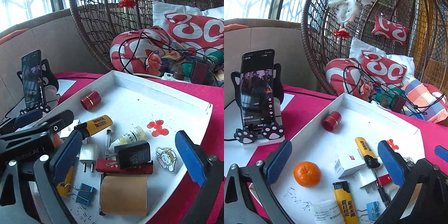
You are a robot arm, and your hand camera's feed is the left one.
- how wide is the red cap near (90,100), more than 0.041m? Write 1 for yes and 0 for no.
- 0
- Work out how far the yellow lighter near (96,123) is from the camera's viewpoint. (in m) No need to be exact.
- Somewhere near 0.19m.
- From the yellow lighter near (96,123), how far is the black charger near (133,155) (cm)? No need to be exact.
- Straight line: 8cm.
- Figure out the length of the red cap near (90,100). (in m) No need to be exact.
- Somewhere around 0.05m.
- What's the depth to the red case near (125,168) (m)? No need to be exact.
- It's about 0.15m away.
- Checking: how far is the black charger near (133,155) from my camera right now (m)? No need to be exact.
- 0.14m from the camera.
